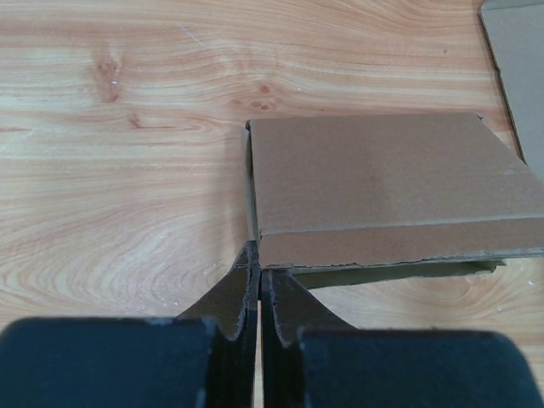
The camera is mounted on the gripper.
Work out how far point [99, 228] is from point [458, 59]. I need it in meters.
Answer: 0.246
Depth estimate for point [543, 20], please. I need it in meters.
Answer: 0.253
Work out how far point [46, 147] is from the camera's viewpoint. I need it in meters.
Answer: 0.201
Give the depth of point [194, 256] relative to the camera. I need it in meters.
Answer: 0.205
I'm wondering how far point [46, 147] is from point [194, 256]. I need it in meters.
Answer: 0.103
What distance separates point [507, 309] from the camera, in meters?
Answer: 0.225
